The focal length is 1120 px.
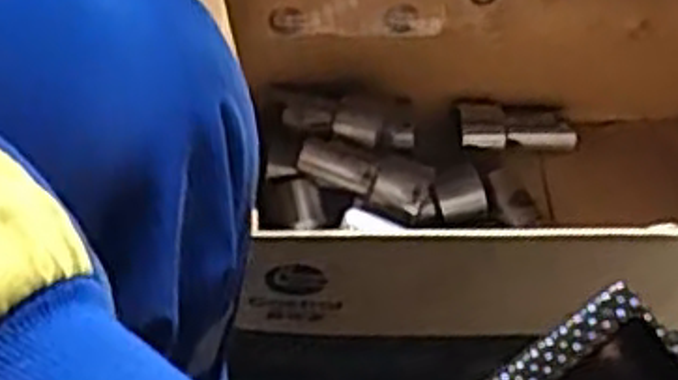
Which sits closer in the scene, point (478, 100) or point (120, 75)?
point (120, 75)

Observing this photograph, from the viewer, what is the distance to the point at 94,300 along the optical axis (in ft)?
0.85

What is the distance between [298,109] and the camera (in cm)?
83.1

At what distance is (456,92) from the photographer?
2.778ft

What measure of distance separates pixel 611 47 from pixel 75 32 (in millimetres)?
496

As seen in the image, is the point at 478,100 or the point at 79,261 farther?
the point at 478,100

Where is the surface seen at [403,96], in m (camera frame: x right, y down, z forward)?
(0.048, -0.071, 0.847)

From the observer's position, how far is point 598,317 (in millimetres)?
400

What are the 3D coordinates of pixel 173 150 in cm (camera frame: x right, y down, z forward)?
(-5.1, -1.2, 34.3)

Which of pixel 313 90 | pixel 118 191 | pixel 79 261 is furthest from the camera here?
pixel 313 90

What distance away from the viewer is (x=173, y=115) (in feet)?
1.13

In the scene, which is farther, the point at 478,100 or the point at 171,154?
the point at 478,100

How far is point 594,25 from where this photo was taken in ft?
2.44

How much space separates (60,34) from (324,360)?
328 millimetres

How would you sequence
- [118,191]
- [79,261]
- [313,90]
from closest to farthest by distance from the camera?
[79,261] → [118,191] → [313,90]

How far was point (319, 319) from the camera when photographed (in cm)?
60.8

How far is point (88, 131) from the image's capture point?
0.34m

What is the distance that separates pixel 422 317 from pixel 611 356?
0.593 feet

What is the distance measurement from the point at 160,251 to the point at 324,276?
23.2 centimetres

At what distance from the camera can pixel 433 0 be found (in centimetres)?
72.6

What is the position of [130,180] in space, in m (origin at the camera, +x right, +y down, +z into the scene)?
(-0.062, -0.003, 0.333)

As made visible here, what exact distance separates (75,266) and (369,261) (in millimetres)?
314

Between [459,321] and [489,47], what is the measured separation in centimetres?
24.8
